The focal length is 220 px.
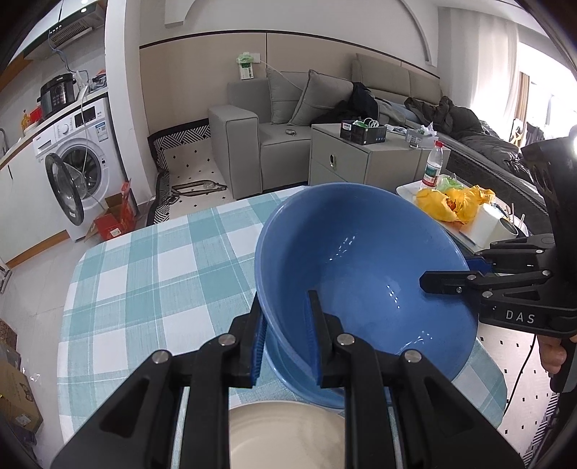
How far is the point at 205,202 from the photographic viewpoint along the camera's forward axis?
4.391 ft

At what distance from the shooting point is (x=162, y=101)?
50.22 inches

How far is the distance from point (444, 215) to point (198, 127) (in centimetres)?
176.6

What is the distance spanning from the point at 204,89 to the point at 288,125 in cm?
75.2

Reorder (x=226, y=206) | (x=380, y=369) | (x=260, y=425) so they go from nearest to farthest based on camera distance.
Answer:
1. (x=380, y=369)
2. (x=260, y=425)
3. (x=226, y=206)

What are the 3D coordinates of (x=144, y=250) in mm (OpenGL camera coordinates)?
(-297, -21, -393)

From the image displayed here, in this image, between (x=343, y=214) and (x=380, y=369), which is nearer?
(x=380, y=369)

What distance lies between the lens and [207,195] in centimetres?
140.1

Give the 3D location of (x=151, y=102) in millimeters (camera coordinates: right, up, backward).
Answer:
(-1056, 1071, -1234)

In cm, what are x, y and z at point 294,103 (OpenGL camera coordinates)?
(5.3, 102.0, -142.7)

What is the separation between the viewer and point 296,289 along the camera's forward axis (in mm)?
156

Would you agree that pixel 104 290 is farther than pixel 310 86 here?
No

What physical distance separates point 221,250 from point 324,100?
1.379 m

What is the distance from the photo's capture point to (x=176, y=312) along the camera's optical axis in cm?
29.6

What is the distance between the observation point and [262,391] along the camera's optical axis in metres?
0.219

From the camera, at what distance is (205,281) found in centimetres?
34.3

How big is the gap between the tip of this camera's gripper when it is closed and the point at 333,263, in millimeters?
73

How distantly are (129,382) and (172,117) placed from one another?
1.904 meters

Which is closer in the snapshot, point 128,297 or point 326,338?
point 326,338

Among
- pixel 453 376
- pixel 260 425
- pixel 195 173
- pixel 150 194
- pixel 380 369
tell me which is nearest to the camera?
pixel 380 369

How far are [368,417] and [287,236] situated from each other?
123 mm

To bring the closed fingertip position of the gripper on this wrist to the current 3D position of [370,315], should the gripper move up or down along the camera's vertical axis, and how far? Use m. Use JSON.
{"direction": "down", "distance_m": 0.029}

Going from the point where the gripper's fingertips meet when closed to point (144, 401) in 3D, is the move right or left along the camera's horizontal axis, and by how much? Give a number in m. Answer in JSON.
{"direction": "left", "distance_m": 0.042}

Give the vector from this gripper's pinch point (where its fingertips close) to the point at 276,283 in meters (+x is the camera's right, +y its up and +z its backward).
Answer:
(-0.006, 0.009, -0.001)

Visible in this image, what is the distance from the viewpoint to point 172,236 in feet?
1.391

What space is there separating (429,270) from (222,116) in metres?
1.255

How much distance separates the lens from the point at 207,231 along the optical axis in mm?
440
